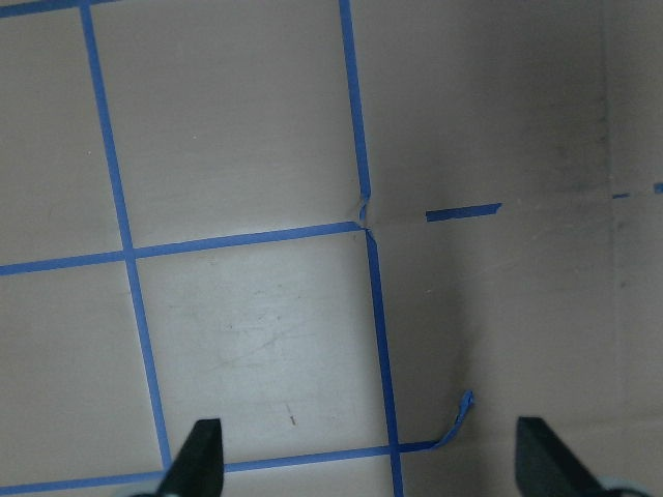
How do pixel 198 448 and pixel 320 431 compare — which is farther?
pixel 320 431

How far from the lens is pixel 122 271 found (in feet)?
1.586

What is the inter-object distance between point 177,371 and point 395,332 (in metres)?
0.229

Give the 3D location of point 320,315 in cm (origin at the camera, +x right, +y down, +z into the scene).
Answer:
(-1.6, 6.9, 48.8)

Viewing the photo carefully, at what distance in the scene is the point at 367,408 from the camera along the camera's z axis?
19.76 inches

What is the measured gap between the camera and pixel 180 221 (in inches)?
18.73

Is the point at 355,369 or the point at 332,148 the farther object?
the point at 355,369

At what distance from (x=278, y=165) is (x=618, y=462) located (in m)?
0.475

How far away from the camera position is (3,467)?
0.514m

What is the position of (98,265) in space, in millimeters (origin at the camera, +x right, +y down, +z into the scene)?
(-239, 18, 483)

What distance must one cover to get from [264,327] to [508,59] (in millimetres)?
353

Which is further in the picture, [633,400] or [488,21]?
[633,400]

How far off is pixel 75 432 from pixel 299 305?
0.278m

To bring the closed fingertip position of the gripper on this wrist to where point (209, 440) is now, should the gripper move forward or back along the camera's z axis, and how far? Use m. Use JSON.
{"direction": "back", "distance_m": 0.030}

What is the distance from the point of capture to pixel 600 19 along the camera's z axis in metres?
0.446

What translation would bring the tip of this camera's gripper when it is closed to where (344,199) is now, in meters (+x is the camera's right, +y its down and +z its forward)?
(-0.004, -0.106, 0.311)

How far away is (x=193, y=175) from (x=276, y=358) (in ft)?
0.666

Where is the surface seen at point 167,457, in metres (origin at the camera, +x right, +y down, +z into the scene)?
(-0.180, 0.224, 0.512)

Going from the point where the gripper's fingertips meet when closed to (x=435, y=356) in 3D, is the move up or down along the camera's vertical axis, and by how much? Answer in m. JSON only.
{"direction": "down", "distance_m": 0.054}

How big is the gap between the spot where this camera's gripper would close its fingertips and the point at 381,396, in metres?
0.355

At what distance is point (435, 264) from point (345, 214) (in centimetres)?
10.3

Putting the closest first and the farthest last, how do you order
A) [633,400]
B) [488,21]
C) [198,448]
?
1. [198,448]
2. [488,21]
3. [633,400]

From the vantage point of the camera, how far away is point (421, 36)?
0.450m

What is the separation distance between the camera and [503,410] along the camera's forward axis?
501 mm

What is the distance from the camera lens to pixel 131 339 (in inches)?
19.41

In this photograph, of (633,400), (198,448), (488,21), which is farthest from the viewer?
(633,400)

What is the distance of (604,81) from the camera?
45.4 cm
